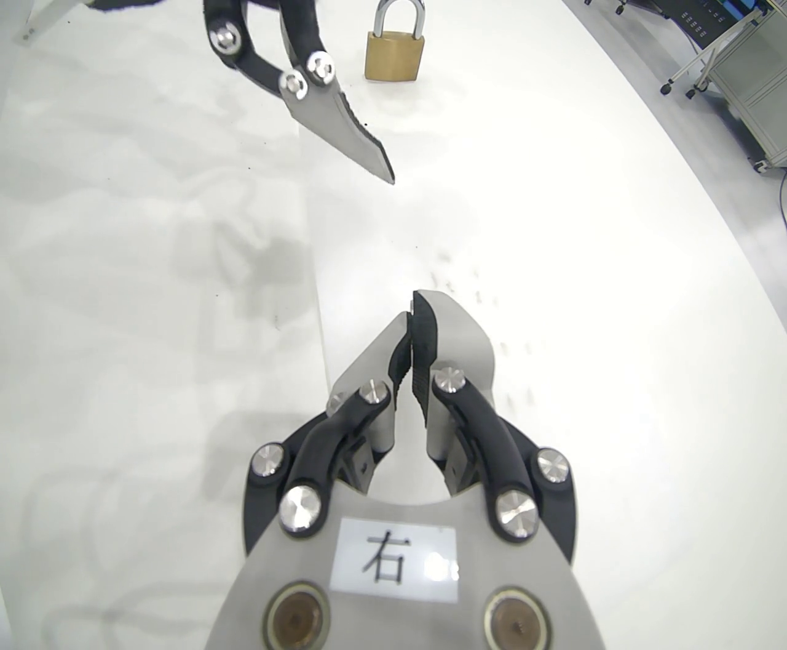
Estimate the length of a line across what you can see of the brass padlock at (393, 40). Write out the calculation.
Physical span ≈ 4.5 cm
Endpoints: (367, 39), (424, 42)
Span in the image = √((424 - 367)² + (42 - 39)²) = 57 px
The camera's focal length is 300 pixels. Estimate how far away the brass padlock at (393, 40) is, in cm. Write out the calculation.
Distance from the camera = focal length · physical span / span in the image = 300 · 4.5 / 57 = 23.7 cm
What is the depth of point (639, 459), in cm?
17.5
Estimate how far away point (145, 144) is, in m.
0.185
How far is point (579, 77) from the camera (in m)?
0.308
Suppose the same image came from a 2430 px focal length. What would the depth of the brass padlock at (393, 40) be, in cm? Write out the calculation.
Distance from the camera = focal length · physical span / span in the image = 2430 · 4.5 / 57 = 191.8 cm
